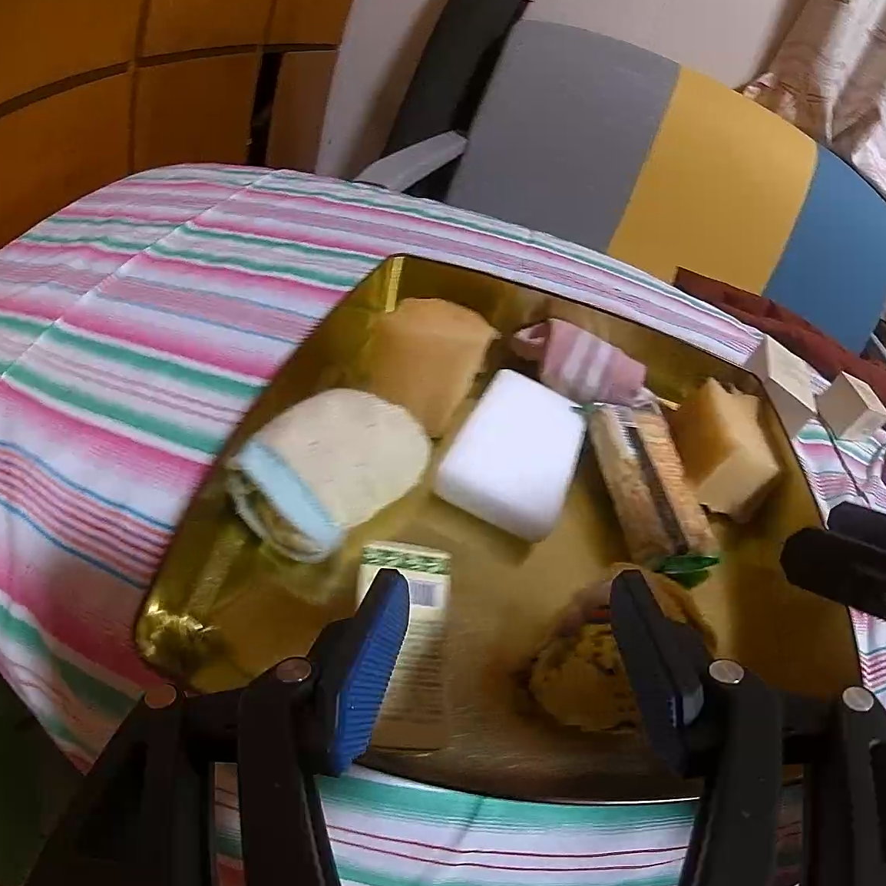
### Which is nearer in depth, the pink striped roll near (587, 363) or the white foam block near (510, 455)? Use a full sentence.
In the depth comparison of the pink striped roll near (587, 363) and the white foam block near (510, 455), the closer one is the white foam block.

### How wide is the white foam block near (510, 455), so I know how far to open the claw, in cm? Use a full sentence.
The span of the white foam block near (510, 455) from edge to edge is 5.8 cm.

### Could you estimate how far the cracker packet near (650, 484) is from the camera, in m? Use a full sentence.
The depth of the cracker packet near (650, 484) is 0.233 m.

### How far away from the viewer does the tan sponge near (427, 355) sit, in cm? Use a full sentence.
The camera is separated from the tan sponge near (427, 355) by 21.5 cm.

